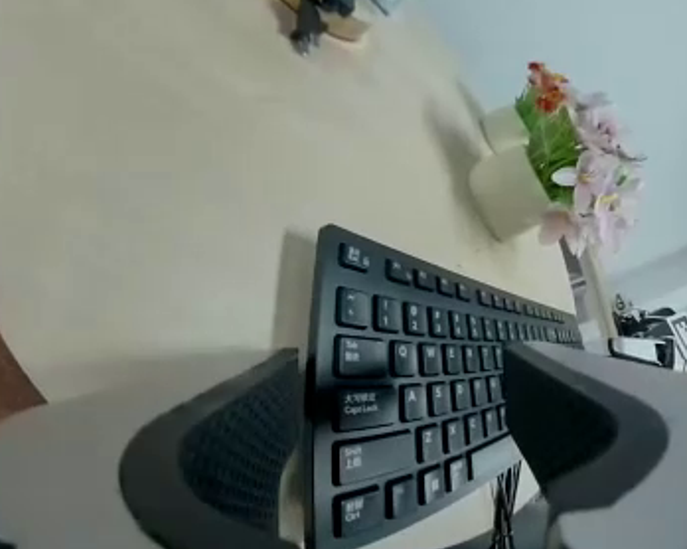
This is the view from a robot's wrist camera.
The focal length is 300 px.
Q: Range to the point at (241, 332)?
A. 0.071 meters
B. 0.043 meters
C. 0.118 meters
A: C
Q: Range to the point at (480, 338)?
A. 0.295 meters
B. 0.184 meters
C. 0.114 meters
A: B
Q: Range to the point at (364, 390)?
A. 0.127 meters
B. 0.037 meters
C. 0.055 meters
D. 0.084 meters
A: A
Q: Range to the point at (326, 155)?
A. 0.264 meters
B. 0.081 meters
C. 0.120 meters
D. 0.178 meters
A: D
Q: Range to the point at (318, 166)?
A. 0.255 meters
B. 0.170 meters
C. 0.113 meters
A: B
